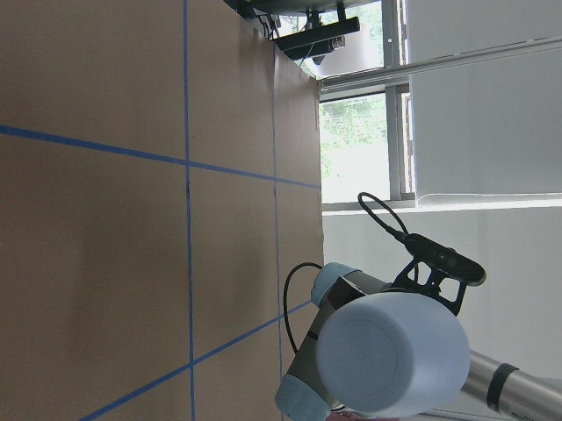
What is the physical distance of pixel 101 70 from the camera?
2.035ft

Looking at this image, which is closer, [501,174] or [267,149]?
[267,149]

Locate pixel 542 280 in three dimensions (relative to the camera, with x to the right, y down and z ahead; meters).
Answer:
(1.381, 0.360, 2.150)

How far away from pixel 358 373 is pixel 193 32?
0.752 m

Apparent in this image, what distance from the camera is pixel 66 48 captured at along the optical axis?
565 mm

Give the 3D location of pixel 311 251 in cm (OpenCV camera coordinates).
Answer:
(10.5, 13.5, 141.0)

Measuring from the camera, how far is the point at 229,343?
92.1 centimetres

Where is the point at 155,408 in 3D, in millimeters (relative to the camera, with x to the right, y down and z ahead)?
(-216, 339, 703)

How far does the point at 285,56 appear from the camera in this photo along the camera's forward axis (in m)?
1.256

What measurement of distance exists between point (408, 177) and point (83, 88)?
7.794 ft

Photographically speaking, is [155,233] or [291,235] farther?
[291,235]

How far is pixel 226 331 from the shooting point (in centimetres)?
91.5

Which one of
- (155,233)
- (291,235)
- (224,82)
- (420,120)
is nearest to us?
(155,233)

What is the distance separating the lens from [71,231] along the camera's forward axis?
56.5 cm

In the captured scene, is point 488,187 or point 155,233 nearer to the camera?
point 155,233

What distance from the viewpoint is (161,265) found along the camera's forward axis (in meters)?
0.726

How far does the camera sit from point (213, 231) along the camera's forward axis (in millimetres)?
881

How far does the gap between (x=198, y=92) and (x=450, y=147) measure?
1.904 meters

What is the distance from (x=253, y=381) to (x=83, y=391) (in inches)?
20.22

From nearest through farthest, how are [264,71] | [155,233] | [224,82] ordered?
[155,233], [224,82], [264,71]

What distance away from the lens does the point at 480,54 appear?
51.40 inches

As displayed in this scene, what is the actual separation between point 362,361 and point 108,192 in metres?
0.466

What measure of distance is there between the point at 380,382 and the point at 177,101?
64.1 cm
